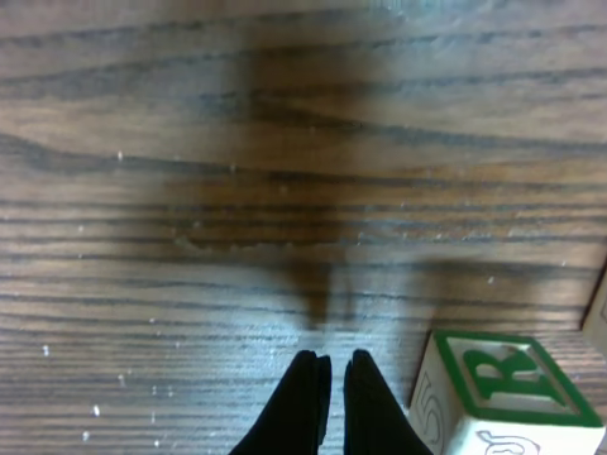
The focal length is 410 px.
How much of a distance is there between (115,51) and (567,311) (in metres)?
0.122

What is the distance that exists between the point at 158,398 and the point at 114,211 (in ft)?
0.181

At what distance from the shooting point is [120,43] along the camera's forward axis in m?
0.082

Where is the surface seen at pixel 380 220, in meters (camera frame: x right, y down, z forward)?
(0.018, -0.002, 0.095)

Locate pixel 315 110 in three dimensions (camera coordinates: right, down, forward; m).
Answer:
(0.003, -0.025, 0.086)

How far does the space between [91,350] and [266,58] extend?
86 mm

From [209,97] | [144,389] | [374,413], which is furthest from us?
[144,389]

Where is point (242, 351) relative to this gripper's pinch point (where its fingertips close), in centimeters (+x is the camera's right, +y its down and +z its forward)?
(-2.0, -0.1, 1.4)

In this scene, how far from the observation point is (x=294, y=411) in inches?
2.60

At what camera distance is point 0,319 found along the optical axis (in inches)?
4.21

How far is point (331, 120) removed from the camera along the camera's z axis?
0.285 feet

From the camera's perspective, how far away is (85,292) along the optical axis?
0.104 m

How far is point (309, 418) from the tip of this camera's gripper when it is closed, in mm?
30

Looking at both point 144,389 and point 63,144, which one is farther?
point 144,389

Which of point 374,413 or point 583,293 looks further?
point 583,293

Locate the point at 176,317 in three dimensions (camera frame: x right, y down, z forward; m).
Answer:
(-0.032, 0.023, 0.106)

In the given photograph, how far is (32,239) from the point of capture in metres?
0.099

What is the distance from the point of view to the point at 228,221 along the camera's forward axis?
96 millimetres

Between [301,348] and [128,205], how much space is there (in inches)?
2.19

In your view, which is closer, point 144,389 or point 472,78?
point 472,78

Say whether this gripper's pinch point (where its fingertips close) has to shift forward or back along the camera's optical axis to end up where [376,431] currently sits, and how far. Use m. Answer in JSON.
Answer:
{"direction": "back", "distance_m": 0.036}

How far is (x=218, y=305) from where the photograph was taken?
10.4cm

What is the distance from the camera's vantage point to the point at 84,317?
0.349 feet

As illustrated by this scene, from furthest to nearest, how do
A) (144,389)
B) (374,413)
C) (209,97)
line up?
(144,389) > (209,97) > (374,413)

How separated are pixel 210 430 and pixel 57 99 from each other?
9.5 cm

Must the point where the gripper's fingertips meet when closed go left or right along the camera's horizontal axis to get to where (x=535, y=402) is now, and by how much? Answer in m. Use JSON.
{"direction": "right", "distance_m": 0.045}
